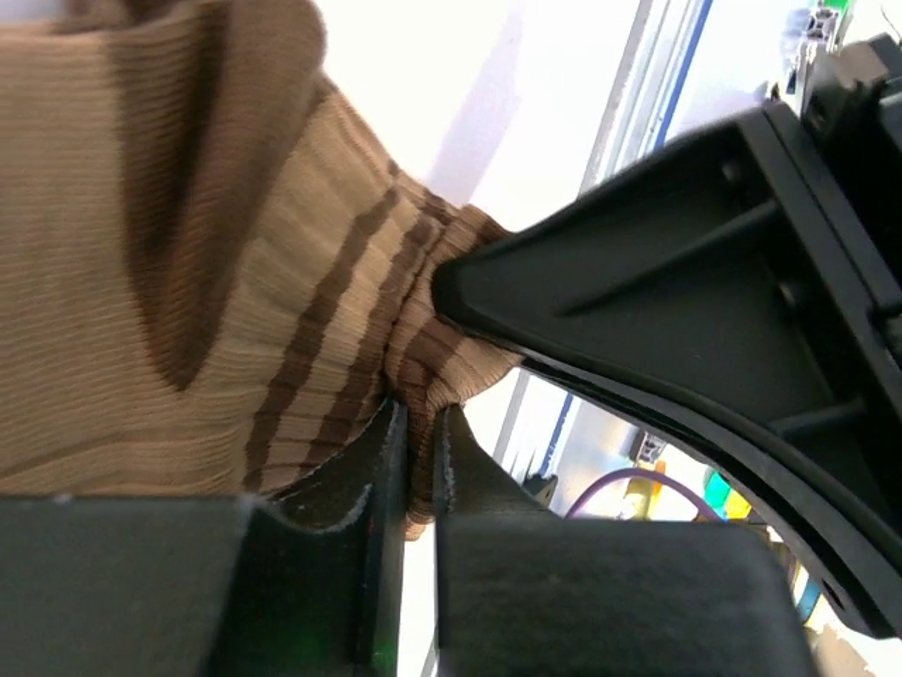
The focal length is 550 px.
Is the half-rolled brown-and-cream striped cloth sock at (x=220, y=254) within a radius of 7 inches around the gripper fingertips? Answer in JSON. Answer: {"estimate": true}
